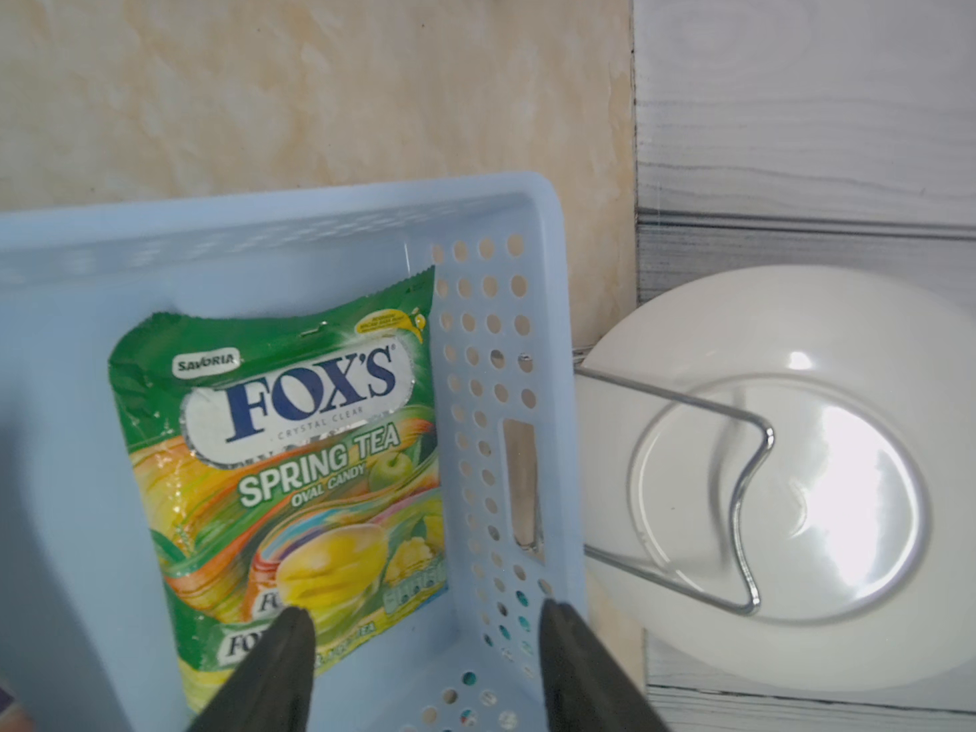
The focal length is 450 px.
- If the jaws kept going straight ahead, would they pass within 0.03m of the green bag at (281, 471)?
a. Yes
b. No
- b. No
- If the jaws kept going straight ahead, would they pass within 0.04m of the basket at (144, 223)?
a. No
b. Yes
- a. No
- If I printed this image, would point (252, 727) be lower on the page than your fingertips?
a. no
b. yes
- b. yes
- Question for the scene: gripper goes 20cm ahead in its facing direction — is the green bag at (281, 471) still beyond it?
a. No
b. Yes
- a. No
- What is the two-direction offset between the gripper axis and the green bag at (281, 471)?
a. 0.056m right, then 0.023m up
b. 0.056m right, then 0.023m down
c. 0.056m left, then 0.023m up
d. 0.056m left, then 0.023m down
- d. 0.056m left, then 0.023m down
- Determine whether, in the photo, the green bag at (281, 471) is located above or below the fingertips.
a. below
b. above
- b. above
